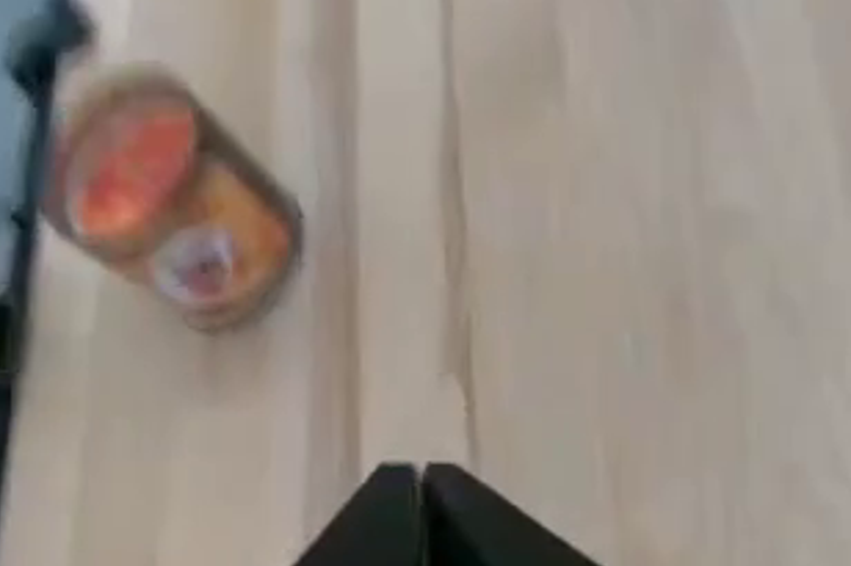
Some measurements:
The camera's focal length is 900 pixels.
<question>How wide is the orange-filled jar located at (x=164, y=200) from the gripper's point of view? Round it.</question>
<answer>7 centimetres</answer>
